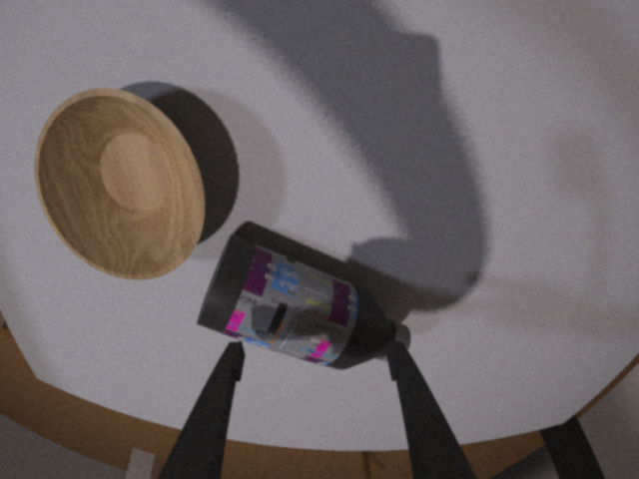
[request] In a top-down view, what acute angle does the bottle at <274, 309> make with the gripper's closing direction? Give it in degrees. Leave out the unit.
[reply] 29
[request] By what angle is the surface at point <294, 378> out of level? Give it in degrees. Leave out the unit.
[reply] 0
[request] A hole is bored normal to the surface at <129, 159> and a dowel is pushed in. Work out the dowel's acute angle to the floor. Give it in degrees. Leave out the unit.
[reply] 90
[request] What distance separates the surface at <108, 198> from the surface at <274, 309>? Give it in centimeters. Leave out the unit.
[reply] 12.6
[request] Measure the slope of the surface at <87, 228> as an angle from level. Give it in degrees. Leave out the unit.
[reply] 50
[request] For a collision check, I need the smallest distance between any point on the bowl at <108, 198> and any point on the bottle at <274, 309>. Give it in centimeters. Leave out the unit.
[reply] 1.5
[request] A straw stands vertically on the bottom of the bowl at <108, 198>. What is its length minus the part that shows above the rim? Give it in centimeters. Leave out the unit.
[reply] 3.1
